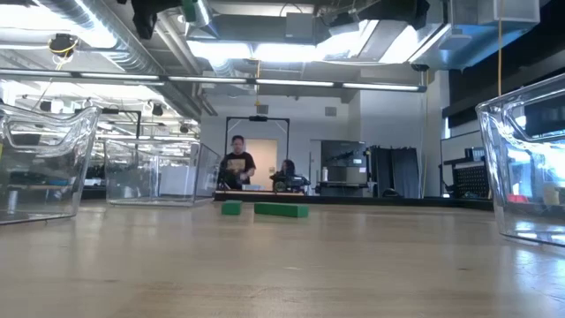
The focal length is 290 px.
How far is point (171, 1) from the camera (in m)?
0.414
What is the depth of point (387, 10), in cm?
40.9
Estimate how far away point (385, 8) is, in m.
0.411
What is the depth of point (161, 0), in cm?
41.1
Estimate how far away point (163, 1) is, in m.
0.410
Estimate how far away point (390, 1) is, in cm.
41.4
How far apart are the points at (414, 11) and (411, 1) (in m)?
0.027
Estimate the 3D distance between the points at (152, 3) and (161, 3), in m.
0.012
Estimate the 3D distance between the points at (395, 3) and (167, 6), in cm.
33.0
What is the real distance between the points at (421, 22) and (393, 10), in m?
0.052
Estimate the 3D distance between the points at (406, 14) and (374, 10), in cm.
4.4
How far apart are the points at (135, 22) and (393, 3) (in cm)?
38.3
